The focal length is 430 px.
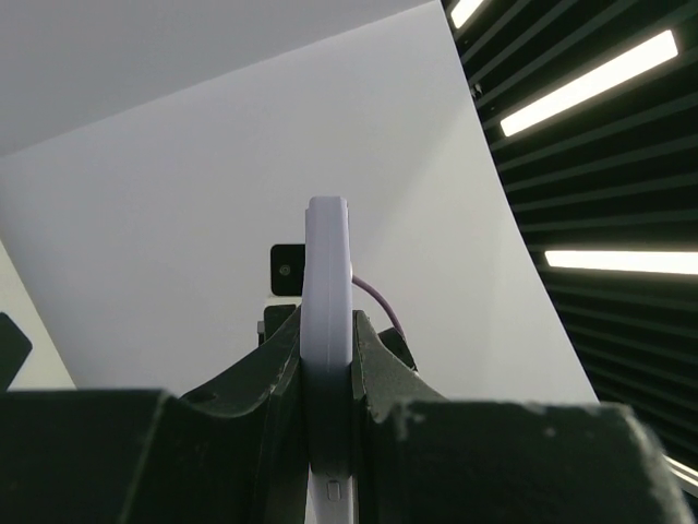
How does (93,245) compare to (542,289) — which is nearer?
(93,245)

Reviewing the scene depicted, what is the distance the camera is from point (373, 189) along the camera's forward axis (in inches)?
34.85

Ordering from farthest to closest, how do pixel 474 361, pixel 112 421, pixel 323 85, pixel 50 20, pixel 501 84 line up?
pixel 501 84 → pixel 474 361 → pixel 323 85 → pixel 50 20 → pixel 112 421

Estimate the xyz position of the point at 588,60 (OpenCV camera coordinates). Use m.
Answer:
(1.119, -0.954, 1.961)

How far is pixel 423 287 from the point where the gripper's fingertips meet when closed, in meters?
0.781

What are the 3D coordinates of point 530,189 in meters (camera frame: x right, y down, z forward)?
(1.196, -0.503, 2.776)

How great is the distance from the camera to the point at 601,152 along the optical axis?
2093 millimetres

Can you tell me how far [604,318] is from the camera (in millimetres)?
2539

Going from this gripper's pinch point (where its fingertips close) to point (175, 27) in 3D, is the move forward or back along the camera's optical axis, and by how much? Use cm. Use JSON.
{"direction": "forward", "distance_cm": 48.9}

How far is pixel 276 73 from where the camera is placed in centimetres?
83.4

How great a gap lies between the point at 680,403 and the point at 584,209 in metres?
1.169

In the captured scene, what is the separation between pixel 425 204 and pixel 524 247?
0.824 ft

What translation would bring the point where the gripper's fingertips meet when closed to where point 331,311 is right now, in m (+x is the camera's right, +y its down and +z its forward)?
(0.001, -0.006, -0.047)

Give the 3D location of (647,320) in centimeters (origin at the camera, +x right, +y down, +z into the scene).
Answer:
(159.6, 28.4, 225.2)

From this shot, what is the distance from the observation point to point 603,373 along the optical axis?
282.9 cm

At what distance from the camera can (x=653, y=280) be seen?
2151 millimetres

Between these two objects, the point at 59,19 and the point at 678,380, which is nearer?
the point at 59,19

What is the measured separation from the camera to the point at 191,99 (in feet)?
2.627

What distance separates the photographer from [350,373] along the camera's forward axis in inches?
3.69

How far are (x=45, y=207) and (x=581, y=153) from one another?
2.337 metres

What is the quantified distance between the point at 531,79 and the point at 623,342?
1.597 metres

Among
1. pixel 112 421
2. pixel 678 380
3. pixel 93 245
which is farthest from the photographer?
pixel 678 380

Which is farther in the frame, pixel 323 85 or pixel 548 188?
pixel 548 188

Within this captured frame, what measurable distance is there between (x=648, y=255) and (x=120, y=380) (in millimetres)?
2269

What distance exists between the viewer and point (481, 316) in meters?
0.936

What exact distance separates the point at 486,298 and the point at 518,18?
6.555 ft

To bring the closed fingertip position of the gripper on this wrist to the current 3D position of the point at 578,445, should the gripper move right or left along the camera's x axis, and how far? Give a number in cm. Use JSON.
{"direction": "right", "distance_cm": 2.3}
